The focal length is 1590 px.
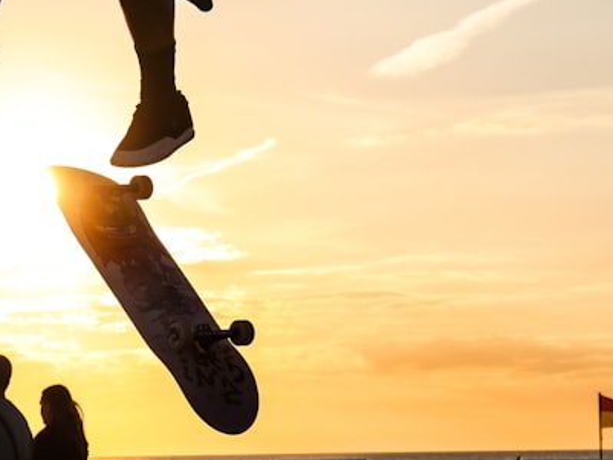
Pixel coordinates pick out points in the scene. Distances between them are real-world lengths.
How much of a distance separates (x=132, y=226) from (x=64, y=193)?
0.40 meters

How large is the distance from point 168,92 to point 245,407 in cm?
196

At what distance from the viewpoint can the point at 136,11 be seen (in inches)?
248

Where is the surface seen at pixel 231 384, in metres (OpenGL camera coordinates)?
(-0.37, -0.76, -7.88)

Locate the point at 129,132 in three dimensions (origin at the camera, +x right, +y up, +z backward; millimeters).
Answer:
(-731, 403, -6517)

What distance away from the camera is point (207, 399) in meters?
7.73

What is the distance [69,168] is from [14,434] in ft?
6.23

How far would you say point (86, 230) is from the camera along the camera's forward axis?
808 centimetres

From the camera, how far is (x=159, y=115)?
646 centimetres

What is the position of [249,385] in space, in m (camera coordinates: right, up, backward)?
(-0.28, -0.77, -7.93)

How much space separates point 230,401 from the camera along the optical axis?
7794mm

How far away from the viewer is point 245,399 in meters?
7.83

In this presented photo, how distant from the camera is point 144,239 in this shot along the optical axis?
26.8ft

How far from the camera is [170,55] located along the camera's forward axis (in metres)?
6.43

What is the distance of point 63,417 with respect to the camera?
9723mm
